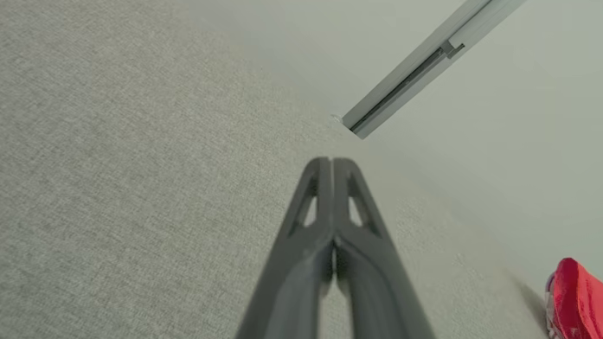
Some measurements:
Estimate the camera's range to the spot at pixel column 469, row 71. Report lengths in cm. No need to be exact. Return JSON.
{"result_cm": 74}

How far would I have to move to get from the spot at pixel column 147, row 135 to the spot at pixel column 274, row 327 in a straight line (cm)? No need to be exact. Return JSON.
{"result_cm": 22}

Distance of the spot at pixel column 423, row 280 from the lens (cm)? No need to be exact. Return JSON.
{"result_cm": 36}

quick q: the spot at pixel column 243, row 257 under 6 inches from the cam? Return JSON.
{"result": false}

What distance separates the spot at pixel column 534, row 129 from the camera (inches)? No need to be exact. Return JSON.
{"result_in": 31}

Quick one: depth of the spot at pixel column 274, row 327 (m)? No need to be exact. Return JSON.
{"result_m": 0.06}

